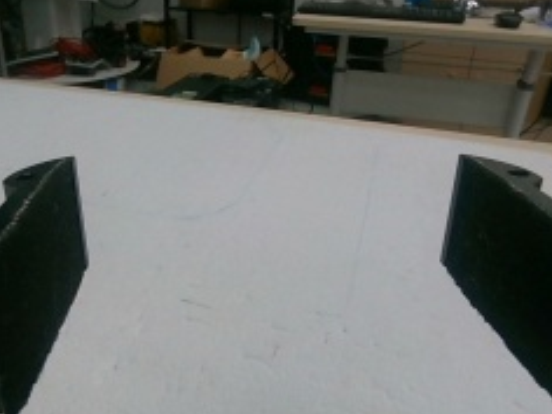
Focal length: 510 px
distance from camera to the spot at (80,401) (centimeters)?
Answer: 16 cm
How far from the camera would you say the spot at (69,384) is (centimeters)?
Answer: 16 cm
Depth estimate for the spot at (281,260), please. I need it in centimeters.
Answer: 24 cm
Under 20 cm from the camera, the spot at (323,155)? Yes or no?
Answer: no
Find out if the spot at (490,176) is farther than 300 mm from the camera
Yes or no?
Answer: no
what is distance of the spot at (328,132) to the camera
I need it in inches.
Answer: 16 in
